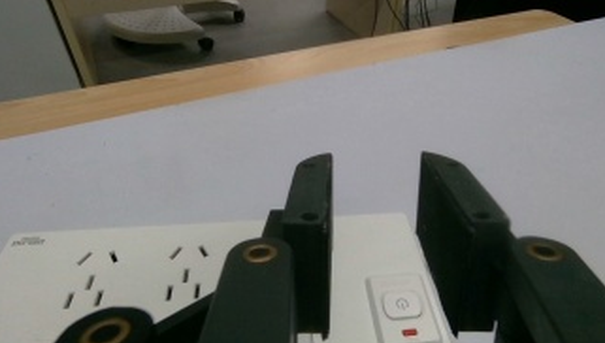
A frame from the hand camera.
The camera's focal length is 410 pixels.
How much distance lies between the power button at (400, 308) and pixel (264, 12), point to point?
(A) 1.39m (B) 3.10m (C) 0.93m (D) 2.08m
(D)
How far does the camera sit from pixel (264, 12)?
(A) 1.26m (B) 2.06m (C) 3.38m (D) 5.52m
(B)
Say whether the power button at (400, 308) is located less than 0.3m from the camera that shot this.
(A) No (B) Yes
(B)
